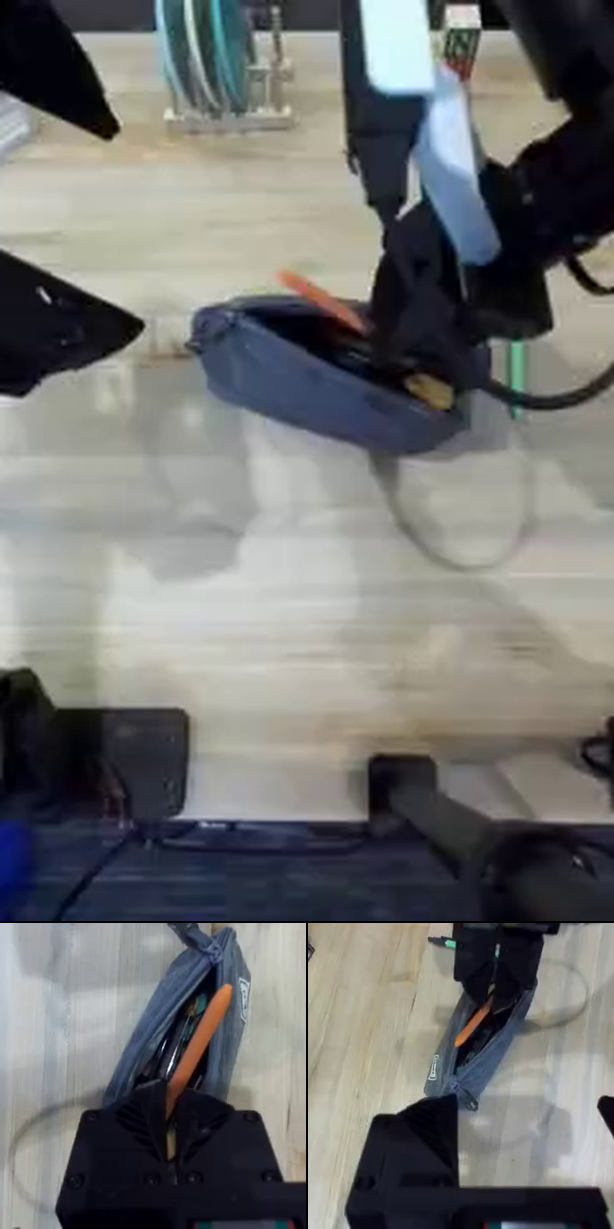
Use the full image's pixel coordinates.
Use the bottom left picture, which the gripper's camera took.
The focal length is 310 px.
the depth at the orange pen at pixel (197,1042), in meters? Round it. 0.19m
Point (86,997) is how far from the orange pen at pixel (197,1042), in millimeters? 161mm
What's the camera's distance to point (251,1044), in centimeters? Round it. 31cm
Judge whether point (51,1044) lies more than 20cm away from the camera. yes
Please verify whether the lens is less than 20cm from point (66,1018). no
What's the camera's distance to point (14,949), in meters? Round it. 0.31m
